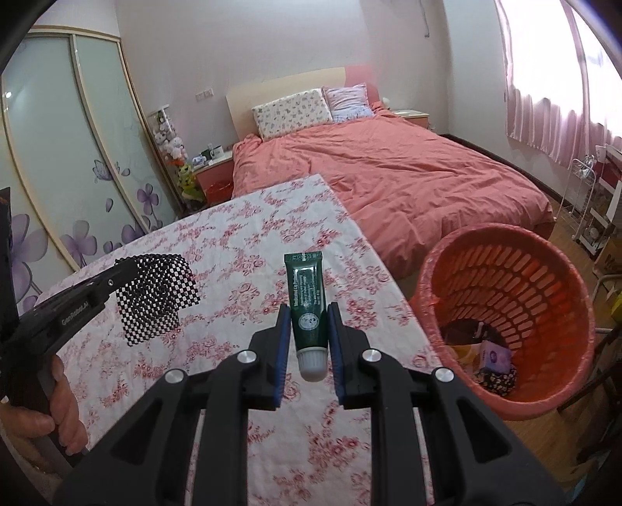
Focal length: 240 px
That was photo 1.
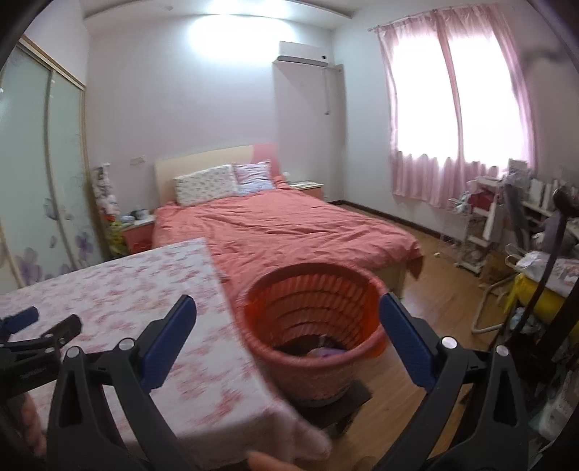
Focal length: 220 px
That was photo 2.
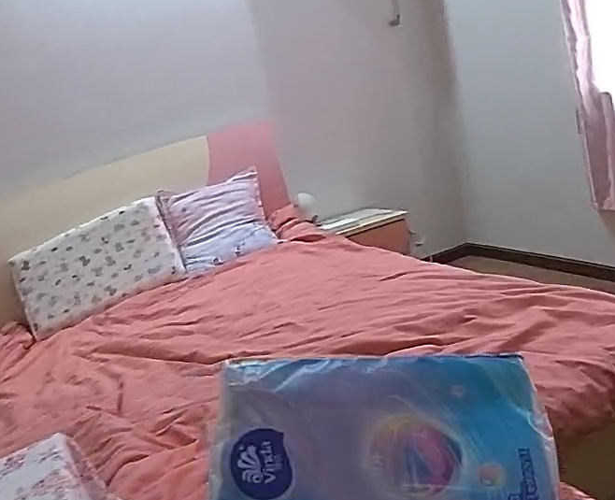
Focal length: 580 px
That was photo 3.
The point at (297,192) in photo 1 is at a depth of 45 cm.
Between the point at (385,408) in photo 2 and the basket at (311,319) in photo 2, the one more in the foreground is the basket at (311,319) in photo 2.
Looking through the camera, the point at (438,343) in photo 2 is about 6 cm away.
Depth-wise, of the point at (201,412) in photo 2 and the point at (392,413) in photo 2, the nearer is the point at (201,412) in photo 2.
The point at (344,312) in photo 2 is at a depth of 49 cm.
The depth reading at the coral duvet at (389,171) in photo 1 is 102 cm.
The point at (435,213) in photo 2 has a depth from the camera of 208 cm.
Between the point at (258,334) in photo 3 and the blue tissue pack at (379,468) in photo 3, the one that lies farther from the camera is the point at (258,334) in photo 3.
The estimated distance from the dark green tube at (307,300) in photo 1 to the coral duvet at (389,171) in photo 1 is 106 cm.
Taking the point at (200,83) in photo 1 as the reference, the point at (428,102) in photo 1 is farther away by 55 cm.
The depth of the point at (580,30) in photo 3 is 223 cm.
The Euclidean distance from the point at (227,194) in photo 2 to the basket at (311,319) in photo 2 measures 201 cm.
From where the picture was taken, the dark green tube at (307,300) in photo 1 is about 12 cm away.
